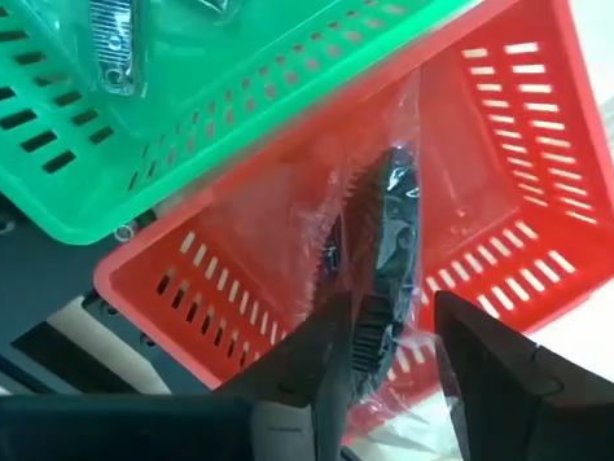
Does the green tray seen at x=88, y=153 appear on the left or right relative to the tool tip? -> left
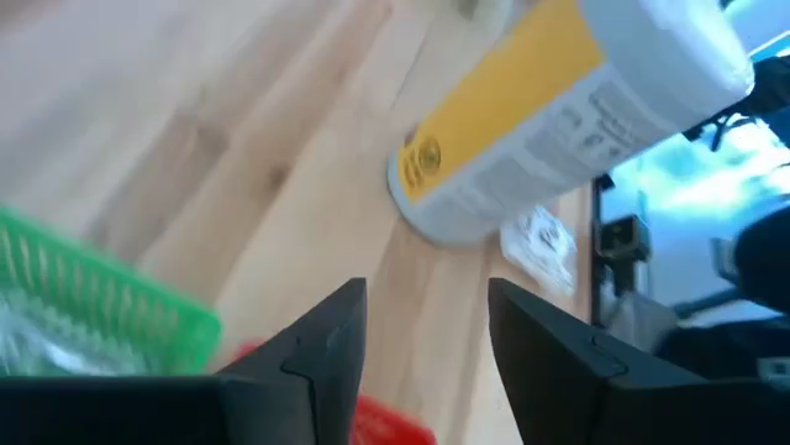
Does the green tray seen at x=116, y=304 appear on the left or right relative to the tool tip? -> left
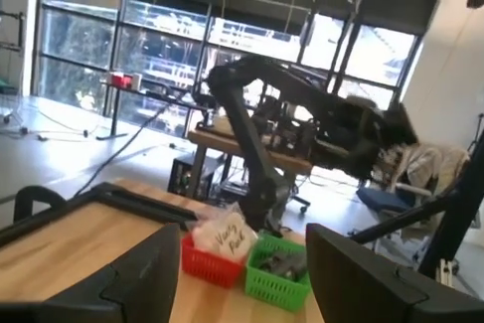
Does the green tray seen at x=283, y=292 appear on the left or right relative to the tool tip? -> right
